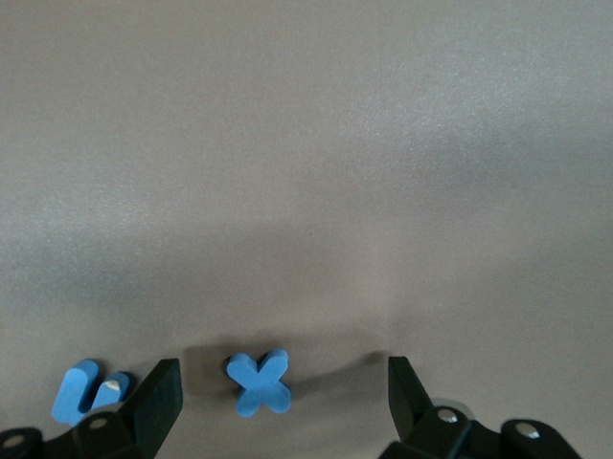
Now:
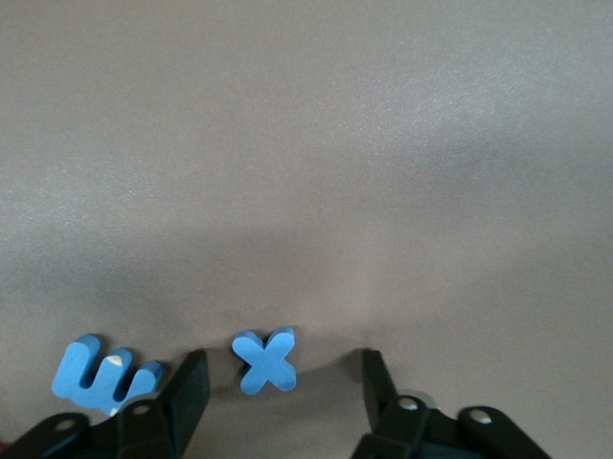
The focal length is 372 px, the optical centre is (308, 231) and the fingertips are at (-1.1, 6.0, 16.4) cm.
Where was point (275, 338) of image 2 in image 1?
[268, 361]
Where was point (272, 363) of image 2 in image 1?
[266, 386]
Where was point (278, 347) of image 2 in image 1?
[271, 370]
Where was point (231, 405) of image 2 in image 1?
[225, 425]
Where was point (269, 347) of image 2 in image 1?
[263, 371]
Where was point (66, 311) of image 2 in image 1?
[65, 336]
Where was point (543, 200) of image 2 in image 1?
[544, 196]
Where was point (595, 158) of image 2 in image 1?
[595, 151]
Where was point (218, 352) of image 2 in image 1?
[213, 374]
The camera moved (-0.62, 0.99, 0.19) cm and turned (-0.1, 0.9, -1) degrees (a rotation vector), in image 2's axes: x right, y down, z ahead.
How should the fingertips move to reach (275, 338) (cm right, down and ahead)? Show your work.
Match in image 1: (268, 361)
Lens distortion: small
Corrected for the turn = (268, 361) rotated by (0.1, -0.9, 1) degrees = (260, 360)
Parallax in y = 360 - 338 = 22 px
Pixels from centre = 360 - 231 = 129 px
Depth = (focal length · move down - pixels from centre · move ahead) / parallax = (372 · 0.99 - 129 · 0.19) / 22 = (368.28 - 24.51) / 22 = 343.77 / 22 = 15.6 cm
Right of the camera = (x - centre x) · depth / focal length = (275 - 308) · 15.6 / 372 = -1.4 cm
Down from the camera = (y - centre y) · depth / focal length = (338 - 231) · 15.6 / 372 = 4.5 cm
Offset = (right, down, depth) - fingertips = (-1.4, 4.5, 15.6) - (-1.1, 6.0, 16.4) = (-0.3, -1.5, -0.8) cm
Between the fingers? maybe
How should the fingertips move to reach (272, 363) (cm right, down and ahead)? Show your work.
Match in image 1: (266, 386)
Lens distortion: small
Corrected for the turn = (266, 386) rotated by (0.1, -0.9, 1) degrees = (257, 385)
Parallax in y = 385 - 363 = 22 px
Pixels from centre = 385 - 231 = 154 px
Depth = (focal length · move down - pixels from centre · move ahead) / parallax = (372 · 0.99 - 154 · 0.19) / 22 = (368.28 - 29.26) / 22 = 339.02 / 22 = 15.4 cm
Right of the camera = (x - centre x) · depth / focal length = (272 - 308) · 15.4 / 372 = -1.5 cm
Down from the camera = (y - centre y) · depth / focal length = (363 - 231) · 15.4 / 372 = 5.5 cm
Offset = (right, down, depth) - fingertips = (-1.5, 5.5, 15.4) - (-1.1, 6.0, 16.4) = (-0.4, -0.5, -1.0) cm
Between the fingers? yes
